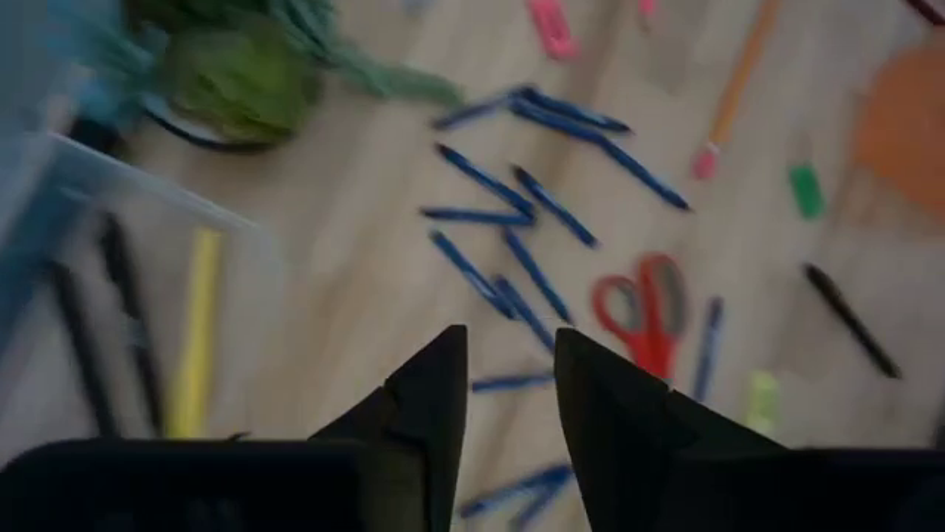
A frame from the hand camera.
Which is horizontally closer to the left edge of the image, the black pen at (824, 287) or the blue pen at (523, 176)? The blue pen.
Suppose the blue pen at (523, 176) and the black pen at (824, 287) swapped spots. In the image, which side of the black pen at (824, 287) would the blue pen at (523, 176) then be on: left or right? Right.
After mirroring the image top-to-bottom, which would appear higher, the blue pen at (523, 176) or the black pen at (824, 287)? The black pen.
